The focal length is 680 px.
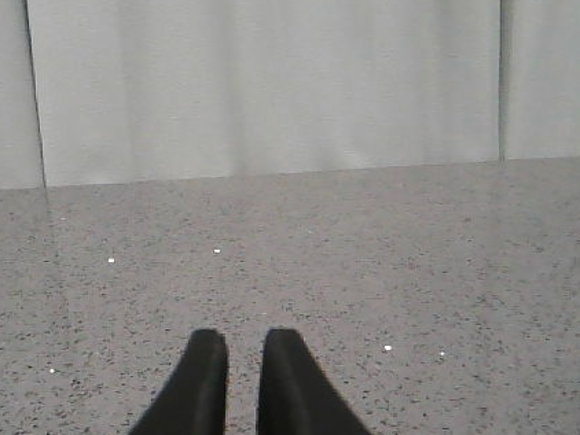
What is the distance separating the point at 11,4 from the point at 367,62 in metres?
0.32

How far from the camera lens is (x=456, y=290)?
1.324 feet

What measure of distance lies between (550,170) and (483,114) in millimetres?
81

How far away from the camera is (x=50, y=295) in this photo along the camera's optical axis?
0.41 m

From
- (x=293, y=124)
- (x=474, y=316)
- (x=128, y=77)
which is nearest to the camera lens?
(x=474, y=316)

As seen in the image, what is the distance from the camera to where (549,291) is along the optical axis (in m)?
0.40

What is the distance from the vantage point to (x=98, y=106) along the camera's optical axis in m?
0.60

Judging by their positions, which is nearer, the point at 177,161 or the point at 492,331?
the point at 492,331

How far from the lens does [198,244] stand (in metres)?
0.48

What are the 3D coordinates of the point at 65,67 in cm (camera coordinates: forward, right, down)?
(58.7, -20.0, -13.3)

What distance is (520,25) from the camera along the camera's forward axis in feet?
2.08

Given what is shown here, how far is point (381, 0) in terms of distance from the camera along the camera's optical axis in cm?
61.6

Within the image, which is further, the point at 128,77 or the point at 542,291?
the point at 128,77

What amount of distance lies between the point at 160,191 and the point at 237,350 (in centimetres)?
28.9

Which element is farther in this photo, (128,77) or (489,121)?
(489,121)

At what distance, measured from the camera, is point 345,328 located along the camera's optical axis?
36.2cm

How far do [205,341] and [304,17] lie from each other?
56.0cm

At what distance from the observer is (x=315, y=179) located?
2.060 feet

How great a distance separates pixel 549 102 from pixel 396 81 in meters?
0.15

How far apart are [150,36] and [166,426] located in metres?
0.55

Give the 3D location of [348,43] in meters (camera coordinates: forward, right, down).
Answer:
(0.629, 0.054, -0.163)

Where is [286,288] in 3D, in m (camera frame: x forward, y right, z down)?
(0.409, -0.002, 0.043)

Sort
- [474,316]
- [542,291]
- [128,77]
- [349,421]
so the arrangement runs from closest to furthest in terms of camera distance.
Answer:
[349,421]
[474,316]
[542,291]
[128,77]
